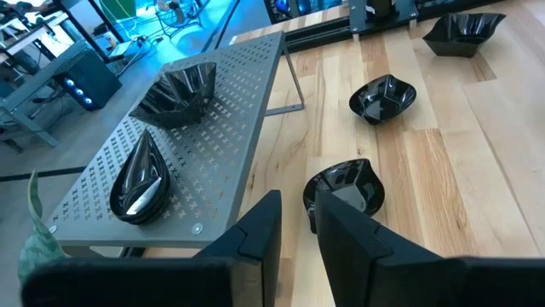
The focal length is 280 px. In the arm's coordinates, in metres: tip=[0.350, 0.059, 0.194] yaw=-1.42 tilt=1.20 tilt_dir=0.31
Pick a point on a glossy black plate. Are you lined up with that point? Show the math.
Glossy black plate: at (385, 97)
Spot straight below the gripper: below the image
Error right in the image ≈ 0.091 m
Error up in the image ≈ 0.281 m
Image right, in the arm's axes = (cos(yaw), sin(yaw)) = (cos(-1.42), sin(-1.42)) = (0.150, -0.989)
Image up, in the arm's axes = (-sin(yaw), cos(yaw)) = (0.989, 0.150)
Move = error right × image right + error up × image up = 0.091 × (0.150, -0.989) + 0.281 × (0.989, 0.150) = (0.292, -0.048) m
Goal = tip + move = (0.350, 0.059) + (0.292, -0.048) = (0.642, 0.011) m
Distance to move = √(0.292² + (-0.048)²) = 0.296 m
Lined up (within 0.02 m)? 0.296 ≥ 0.02, so no
